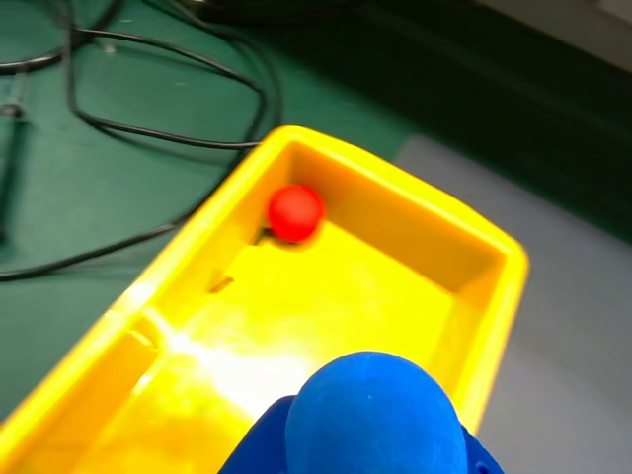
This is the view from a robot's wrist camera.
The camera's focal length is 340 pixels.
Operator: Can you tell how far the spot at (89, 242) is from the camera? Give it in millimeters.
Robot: 190 millimeters
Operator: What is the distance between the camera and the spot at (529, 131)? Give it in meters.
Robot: 0.260 meters
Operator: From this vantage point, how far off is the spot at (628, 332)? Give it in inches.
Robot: 7.6 inches
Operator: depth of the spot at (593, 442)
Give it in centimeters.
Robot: 16.3 centimeters
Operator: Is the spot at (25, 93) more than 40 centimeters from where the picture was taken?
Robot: No
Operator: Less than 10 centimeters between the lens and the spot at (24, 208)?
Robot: No
